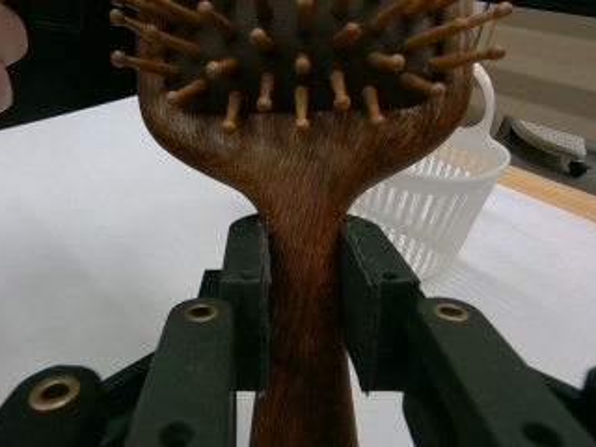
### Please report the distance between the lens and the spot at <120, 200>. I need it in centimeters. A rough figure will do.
about 35cm

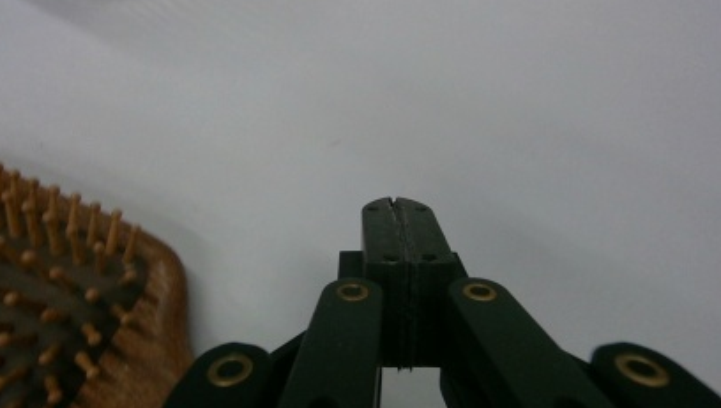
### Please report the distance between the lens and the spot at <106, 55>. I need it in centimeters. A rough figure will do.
about 19cm

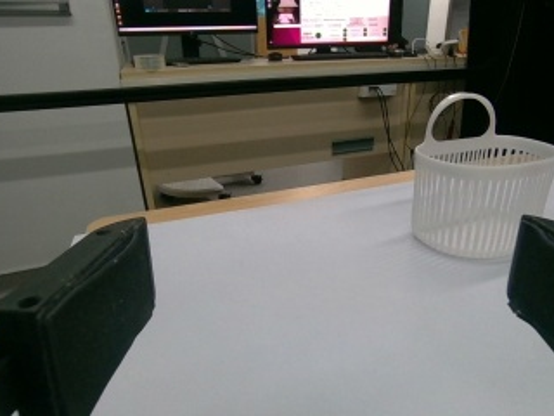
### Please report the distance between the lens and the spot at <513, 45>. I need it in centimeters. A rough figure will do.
about 131cm

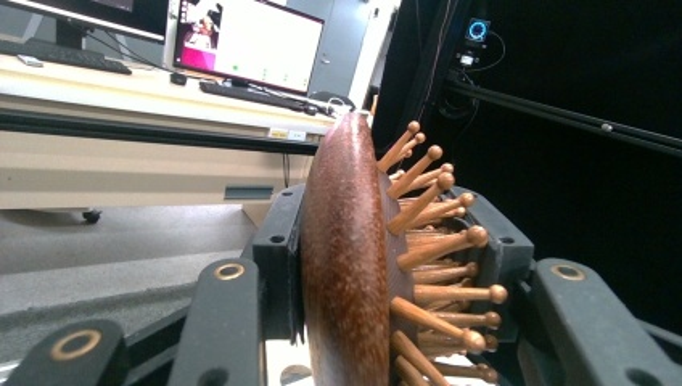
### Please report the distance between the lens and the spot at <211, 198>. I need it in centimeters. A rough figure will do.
about 141cm

